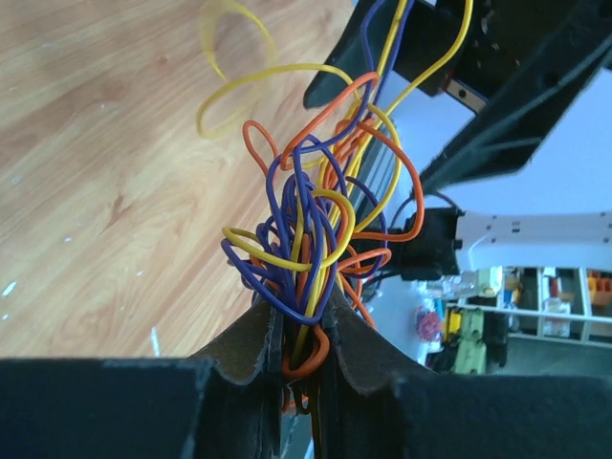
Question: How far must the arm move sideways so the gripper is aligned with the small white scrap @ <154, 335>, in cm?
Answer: For the small white scrap @ <154, 335>: 10.4 centimeters to the left.

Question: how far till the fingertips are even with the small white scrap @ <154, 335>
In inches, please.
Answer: 1.7 inches in the pointing direction.

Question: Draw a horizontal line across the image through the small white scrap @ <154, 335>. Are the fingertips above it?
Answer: Yes.

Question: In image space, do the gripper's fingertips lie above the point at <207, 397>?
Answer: Yes.

